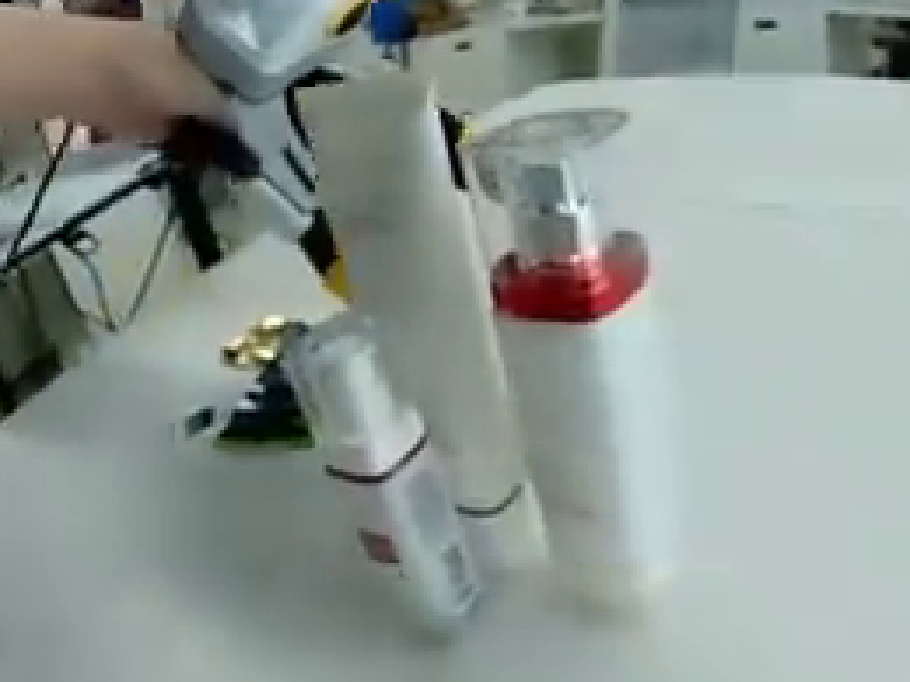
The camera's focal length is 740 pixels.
From the image, the width of the bottle at (376, 445) is estimated at 32 mm.
Seen from the camera, the bottle at (376, 445) lies at a depth of 205 mm.
